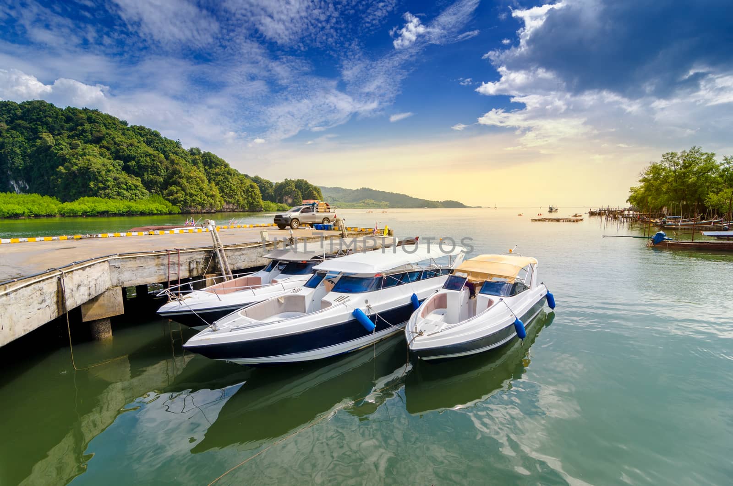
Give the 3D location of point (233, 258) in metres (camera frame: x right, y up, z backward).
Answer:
(-6.05, -0.70, -14.39)

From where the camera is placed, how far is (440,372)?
8.04 meters

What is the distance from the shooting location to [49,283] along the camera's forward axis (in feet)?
25.0

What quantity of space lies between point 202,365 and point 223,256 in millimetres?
5312

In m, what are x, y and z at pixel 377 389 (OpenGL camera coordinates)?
(0.25, -3.48, -7.50)

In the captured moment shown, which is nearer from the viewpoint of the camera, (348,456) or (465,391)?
(348,456)

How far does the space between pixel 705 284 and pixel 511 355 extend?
1532 cm

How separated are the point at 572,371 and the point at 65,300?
13.1 metres

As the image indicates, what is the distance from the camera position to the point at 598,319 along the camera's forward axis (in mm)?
11781

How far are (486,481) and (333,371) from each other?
4.39 meters

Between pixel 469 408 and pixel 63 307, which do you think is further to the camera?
pixel 63 307

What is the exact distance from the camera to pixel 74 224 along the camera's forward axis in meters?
48.4

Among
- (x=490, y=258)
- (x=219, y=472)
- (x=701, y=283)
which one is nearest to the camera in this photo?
(x=219, y=472)

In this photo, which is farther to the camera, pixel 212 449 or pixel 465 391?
pixel 465 391

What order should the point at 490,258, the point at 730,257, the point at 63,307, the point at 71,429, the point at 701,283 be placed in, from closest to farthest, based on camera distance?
1. the point at 71,429
2. the point at 63,307
3. the point at 490,258
4. the point at 701,283
5. the point at 730,257

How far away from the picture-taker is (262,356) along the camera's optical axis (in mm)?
7480

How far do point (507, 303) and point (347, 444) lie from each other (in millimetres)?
5814

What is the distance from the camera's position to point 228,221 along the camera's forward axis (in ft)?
203

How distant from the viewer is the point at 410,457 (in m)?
5.34

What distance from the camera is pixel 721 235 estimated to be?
89.2 ft

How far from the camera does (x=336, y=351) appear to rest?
27.9ft

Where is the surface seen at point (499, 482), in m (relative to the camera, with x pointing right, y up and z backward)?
(2.04, -3.66, -4.85)

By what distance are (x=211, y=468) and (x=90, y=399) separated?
13.7ft
